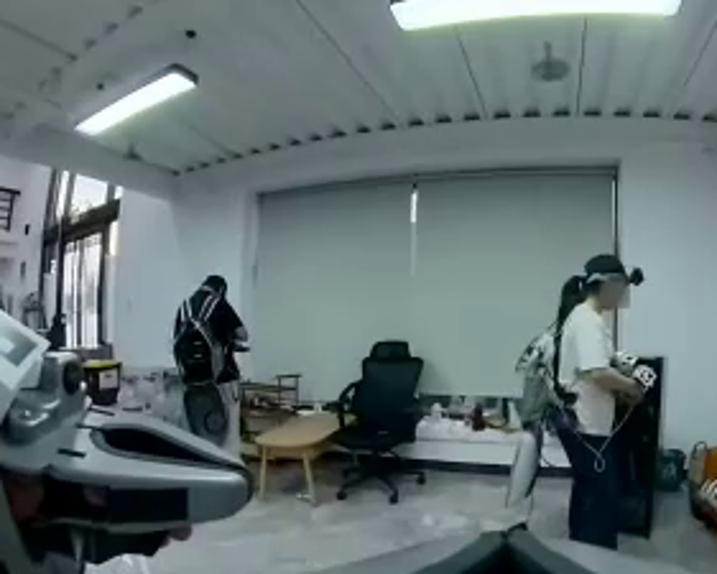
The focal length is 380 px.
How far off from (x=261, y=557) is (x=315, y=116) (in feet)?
10.81

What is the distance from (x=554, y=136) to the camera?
290.6cm

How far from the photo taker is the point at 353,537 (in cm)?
213.5

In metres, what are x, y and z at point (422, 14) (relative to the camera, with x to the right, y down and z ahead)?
(0.194, -1.207, 1.572)

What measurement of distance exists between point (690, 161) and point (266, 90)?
342.7cm

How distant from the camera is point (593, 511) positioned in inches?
48.27

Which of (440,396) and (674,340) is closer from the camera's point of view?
(674,340)

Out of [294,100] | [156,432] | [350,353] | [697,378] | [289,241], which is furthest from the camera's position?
[289,241]

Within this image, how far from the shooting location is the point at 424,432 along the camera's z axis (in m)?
3.18

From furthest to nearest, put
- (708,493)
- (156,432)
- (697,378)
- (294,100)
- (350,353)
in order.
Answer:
(350,353)
(294,100)
(697,378)
(708,493)
(156,432)

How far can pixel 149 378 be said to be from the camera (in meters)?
4.30

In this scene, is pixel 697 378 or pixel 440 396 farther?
pixel 440 396

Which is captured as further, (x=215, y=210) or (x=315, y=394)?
(x=215, y=210)

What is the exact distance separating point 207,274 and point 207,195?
908 millimetres

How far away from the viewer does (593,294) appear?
56.39 inches

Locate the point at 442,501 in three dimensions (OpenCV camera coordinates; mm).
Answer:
(524, 1540, 2485)

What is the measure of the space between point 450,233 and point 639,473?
2.53 m

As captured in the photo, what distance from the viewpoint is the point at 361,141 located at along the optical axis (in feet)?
12.36

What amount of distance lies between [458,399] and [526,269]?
51.98 inches

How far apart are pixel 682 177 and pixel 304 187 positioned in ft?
11.87

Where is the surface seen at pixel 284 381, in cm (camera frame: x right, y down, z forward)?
(-75.2, 90.5, 389.8)

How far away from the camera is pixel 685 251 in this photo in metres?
2.31

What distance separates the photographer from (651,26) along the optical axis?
5.299 ft
